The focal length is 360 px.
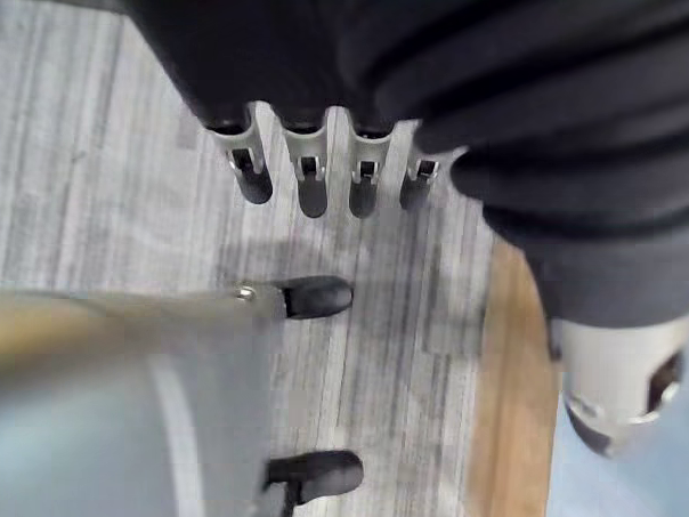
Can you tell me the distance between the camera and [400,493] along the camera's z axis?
57.2 centimetres

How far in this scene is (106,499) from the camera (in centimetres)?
10.4

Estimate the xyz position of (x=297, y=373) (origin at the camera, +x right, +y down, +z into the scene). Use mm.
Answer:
(-77, 187, 565)

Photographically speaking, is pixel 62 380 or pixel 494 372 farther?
pixel 494 372

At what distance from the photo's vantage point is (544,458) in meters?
0.442

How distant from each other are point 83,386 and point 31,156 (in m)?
0.623

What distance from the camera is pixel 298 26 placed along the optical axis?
0.224ft

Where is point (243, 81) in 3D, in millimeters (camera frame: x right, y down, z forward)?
(-24, -41, 88)

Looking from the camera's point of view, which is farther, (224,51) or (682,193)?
(224,51)

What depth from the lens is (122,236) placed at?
0.556 m

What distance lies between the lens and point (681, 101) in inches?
1.81

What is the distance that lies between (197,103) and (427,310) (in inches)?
21.29

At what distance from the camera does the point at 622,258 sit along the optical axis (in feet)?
0.193

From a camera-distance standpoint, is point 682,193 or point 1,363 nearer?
point 682,193

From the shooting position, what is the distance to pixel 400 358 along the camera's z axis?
585mm

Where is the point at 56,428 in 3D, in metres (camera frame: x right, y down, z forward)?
(-0.076, 0.045, 0.093)

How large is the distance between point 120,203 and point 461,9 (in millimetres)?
619

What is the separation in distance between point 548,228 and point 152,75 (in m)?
0.666

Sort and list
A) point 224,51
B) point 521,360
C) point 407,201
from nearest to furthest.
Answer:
point 224,51
point 407,201
point 521,360

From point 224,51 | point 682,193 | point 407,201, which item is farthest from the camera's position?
point 407,201

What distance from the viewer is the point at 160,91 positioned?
1.883 ft

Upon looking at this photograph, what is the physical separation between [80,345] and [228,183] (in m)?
0.498

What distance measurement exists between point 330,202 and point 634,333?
53.2cm
